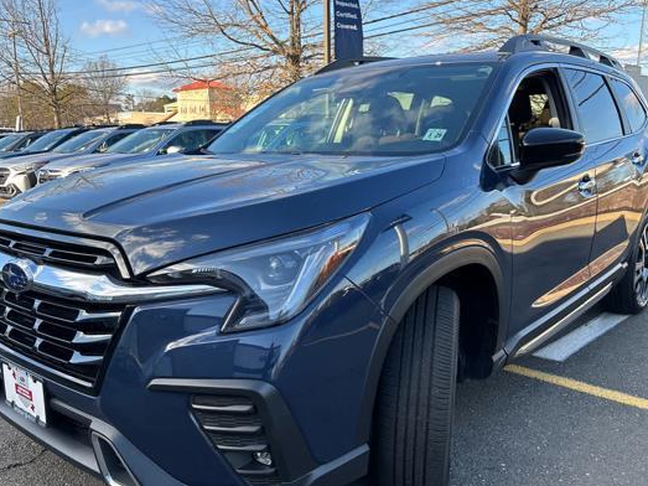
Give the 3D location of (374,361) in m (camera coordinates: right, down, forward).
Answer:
(0.16, 0.38, 1.88)

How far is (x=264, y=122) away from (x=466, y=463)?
215 centimetres

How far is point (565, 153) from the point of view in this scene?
2.58m

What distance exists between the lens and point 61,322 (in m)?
1.84

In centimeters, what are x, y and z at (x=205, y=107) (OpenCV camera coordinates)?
(-1315, -1497, 6484)

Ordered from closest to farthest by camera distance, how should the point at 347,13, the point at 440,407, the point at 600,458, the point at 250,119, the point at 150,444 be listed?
the point at 150,444 < the point at 440,407 < the point at 600,458 < the point at 250,119 < the point at 347,13

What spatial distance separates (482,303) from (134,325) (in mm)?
1528

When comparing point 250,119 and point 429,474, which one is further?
point 250,119

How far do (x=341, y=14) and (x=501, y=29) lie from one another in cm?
492

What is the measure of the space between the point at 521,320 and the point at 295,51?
18.0m

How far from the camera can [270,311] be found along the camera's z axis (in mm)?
1672

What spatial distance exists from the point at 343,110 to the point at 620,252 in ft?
7.37

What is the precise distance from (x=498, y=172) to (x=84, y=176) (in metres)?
1.78

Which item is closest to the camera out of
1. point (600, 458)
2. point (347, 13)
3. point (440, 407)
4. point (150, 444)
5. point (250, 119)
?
point (150, 444)

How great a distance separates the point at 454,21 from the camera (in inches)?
656

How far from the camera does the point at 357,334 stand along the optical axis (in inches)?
71.3

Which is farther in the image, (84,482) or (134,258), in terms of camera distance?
(84,482)

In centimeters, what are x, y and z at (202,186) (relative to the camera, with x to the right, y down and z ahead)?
(-44, -20, 211)

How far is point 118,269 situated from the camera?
172cm

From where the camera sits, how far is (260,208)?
180 centimetres

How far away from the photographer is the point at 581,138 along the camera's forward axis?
2.60 meters

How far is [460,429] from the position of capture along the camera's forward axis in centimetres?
290

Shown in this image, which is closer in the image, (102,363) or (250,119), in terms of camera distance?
(102,363)
